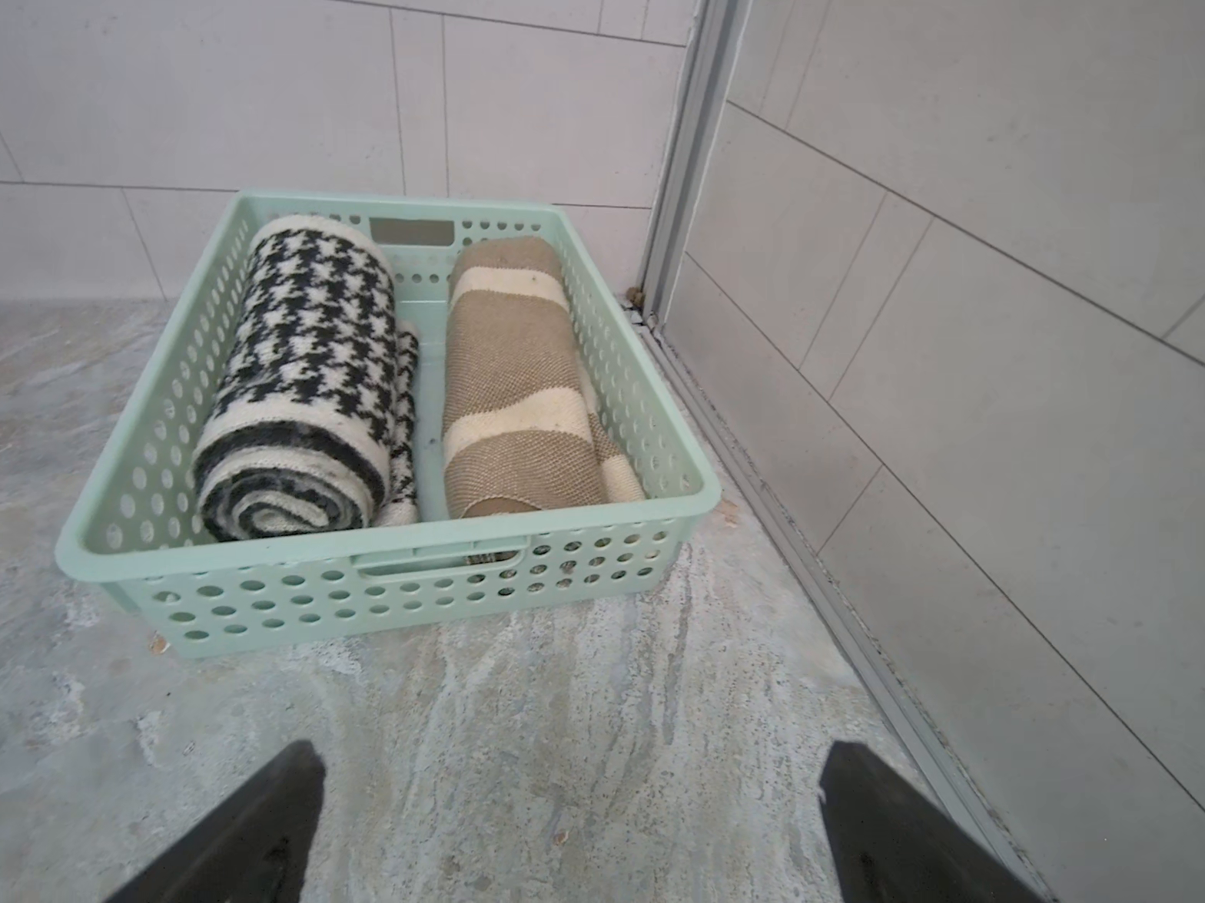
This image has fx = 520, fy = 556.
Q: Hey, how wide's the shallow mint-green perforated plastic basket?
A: about 258 millimetres
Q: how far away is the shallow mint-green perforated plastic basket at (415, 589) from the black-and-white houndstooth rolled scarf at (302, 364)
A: about 128 millimetres
